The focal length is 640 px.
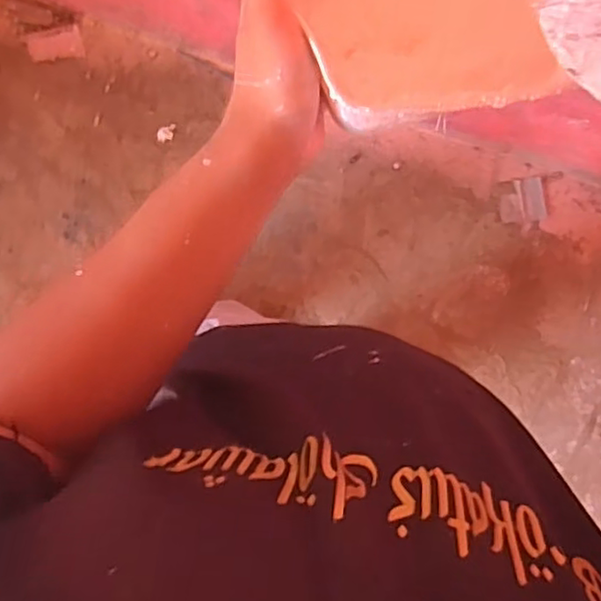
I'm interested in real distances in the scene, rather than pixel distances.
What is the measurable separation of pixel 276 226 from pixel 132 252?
1162 millimetres

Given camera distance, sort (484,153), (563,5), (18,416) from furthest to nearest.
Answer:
(484,153) → (18,416) → (563,5)

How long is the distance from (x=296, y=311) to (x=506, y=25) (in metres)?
1.156

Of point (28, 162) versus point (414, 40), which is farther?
point (28, 162)

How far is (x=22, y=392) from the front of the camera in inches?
14.13

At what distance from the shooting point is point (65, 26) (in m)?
1.522

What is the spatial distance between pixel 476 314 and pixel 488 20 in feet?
3.920

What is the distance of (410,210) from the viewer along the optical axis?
1508mm

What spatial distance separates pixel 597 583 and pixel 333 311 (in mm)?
1219

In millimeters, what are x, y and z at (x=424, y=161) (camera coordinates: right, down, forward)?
(302, -336, 1503)

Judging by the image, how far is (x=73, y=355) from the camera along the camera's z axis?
365 mm

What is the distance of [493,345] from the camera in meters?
1.522

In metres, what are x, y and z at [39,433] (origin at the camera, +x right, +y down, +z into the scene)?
(-0.137, 0.070, 0.363)

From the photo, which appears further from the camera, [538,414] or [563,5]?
[538,414]

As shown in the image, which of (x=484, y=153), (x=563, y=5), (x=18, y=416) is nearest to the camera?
(x=563, y=5)

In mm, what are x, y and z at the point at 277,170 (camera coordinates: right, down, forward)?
(-12, -76, 373)

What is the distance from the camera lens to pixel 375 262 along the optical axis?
1.512 meters

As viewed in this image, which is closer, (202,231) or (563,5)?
(563,5)

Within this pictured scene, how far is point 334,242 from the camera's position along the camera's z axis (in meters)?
1.522

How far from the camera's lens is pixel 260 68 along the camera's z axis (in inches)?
13.74

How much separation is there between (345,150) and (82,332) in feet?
4.096

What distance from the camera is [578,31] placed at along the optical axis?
30.6 centimetres

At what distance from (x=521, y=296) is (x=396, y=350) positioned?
1182mm
